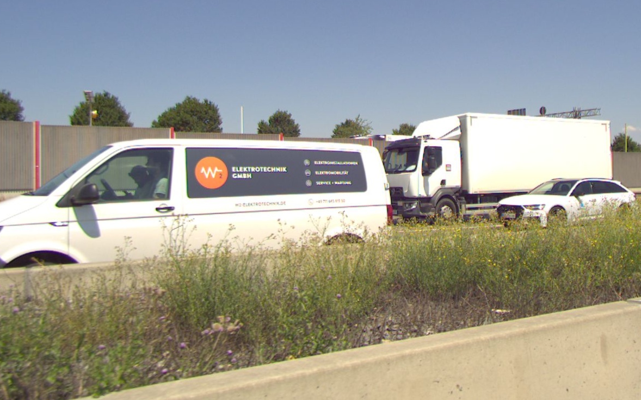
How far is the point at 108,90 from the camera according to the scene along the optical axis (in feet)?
247

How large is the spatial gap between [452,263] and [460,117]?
1463cm

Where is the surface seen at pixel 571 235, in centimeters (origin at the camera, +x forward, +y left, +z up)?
(482, -233, -32)

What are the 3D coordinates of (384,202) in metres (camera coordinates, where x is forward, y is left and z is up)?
(7.37, -0.89, -0.04)

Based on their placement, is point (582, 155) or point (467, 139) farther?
point (582, 155)

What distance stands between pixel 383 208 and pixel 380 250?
12.5 feet

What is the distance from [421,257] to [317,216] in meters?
3.11

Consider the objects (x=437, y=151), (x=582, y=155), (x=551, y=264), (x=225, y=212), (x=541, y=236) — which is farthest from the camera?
(x=582, y=155)

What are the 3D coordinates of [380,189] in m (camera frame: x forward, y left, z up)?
(7.36, -0.84, 0.14)

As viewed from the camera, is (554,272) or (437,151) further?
(437,151)

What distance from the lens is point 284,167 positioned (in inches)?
268

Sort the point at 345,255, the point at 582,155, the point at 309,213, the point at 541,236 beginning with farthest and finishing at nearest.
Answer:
the point at 582,155
the point at 309,213
the point at 541,236
the point at 345,255

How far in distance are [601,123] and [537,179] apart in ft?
13.8

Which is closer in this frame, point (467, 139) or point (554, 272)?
point (554, 272)

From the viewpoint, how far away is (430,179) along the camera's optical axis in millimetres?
7762

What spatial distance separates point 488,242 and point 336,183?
3.32 meters

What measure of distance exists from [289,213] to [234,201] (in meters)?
0.74

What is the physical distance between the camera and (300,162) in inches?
272

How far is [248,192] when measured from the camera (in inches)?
259

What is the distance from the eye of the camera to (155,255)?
6.14 meters

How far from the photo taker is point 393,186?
743 centimetres

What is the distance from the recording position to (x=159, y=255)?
20.3 ft

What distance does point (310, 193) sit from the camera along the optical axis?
22.6ft
